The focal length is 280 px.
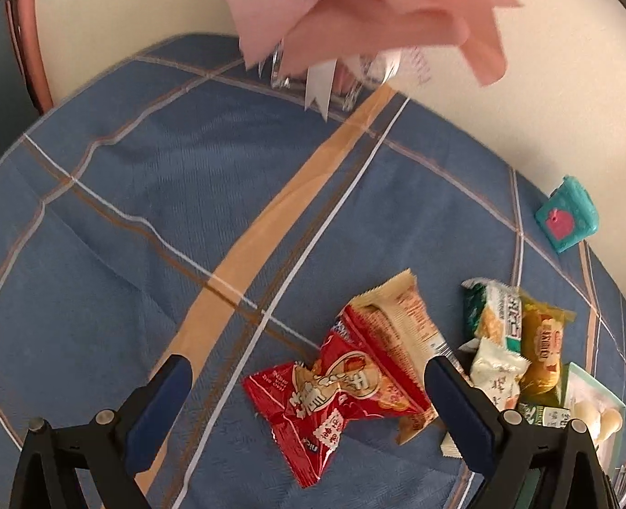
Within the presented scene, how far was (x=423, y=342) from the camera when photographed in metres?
0.14

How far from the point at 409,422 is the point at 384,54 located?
260mm

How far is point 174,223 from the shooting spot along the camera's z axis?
0.18m

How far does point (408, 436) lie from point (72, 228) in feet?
0.93

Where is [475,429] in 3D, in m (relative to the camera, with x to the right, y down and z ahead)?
(0.048, 0.050, 0.059)

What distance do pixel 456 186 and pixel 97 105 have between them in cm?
44.0

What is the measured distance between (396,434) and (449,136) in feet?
1.17

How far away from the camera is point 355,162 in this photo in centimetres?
24.9

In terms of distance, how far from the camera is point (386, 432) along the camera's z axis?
5.80 inches

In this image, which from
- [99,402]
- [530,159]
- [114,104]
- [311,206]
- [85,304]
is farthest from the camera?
[530,159]

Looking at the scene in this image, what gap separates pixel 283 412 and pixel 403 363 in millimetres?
70

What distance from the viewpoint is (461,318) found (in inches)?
7.77

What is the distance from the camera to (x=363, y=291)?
190mm

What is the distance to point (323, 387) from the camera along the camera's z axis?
116 millimetres

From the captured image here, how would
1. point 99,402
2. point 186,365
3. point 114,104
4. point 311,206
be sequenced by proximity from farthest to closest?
point 114,104
point 311,206
point 99,402
point 186,365

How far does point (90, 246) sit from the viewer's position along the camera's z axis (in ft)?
0.52

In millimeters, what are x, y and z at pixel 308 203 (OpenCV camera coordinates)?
(-3, -40, 215)

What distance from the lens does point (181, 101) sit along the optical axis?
252 millimetres

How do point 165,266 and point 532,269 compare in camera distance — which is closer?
point 165,266

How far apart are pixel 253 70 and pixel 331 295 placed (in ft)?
1.03

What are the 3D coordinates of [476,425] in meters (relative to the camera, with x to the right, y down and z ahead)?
(0.048, 0.048, 0.060)

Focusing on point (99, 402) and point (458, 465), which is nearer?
point (99, 402)

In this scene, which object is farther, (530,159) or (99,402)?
(530,159)
